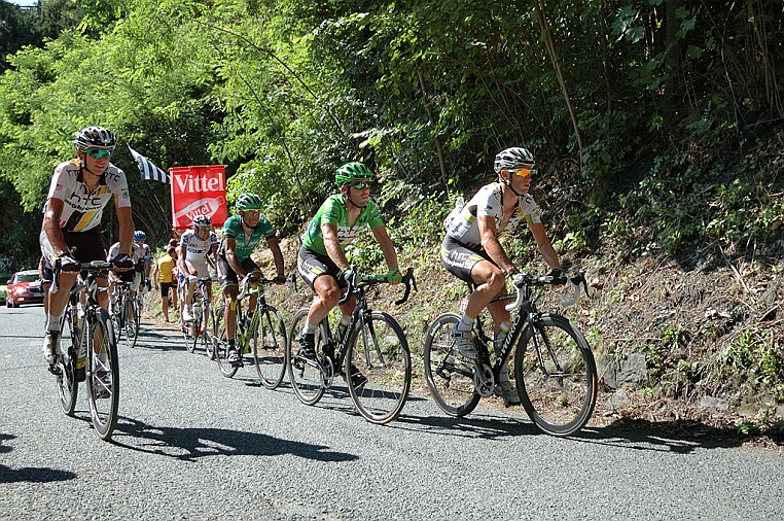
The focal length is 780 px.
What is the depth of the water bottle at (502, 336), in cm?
664.8
